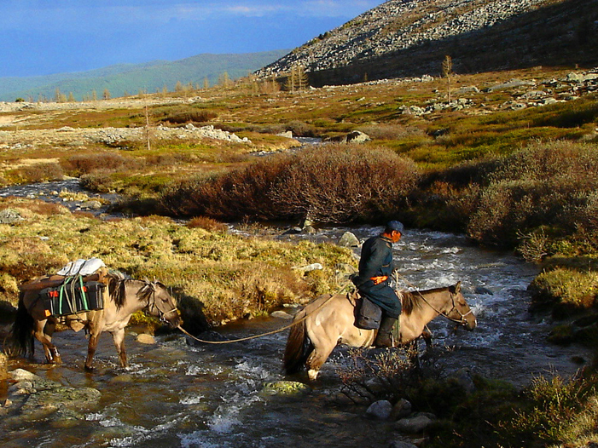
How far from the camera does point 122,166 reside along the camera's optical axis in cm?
4342

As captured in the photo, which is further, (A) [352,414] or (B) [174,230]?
(B) [174,230]

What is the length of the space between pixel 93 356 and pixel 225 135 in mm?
53143

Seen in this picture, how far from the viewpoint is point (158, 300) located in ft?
29.3

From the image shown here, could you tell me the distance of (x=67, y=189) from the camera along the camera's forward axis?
3711 cm

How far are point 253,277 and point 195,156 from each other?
3628 cm

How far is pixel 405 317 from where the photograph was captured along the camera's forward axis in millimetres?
8311

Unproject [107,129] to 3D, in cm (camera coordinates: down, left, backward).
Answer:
(-1258, 2551, -7358)

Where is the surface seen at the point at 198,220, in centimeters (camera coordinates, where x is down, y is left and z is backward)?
(-16, 420, -2302)

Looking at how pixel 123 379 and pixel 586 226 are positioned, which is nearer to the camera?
pixel 123 379

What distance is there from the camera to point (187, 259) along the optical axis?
15901 mm

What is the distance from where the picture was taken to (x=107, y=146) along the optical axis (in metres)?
59.6

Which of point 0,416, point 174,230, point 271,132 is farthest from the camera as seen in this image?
point 271,132

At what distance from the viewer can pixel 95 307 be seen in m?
8.17

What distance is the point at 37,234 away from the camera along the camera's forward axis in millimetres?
19742

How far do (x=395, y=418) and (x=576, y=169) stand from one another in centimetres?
1640

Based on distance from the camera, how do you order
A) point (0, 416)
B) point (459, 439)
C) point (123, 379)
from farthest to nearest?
point (123, 379), point (0, 416), point (459, 439)

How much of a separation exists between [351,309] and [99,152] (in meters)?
48.7

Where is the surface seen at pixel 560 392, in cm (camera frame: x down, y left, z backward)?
(182, -283, -595)

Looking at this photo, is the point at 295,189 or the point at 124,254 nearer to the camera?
the point at 124,254

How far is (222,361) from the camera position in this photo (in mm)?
9360

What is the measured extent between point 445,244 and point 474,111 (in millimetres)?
41142

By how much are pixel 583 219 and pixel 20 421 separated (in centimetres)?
1461
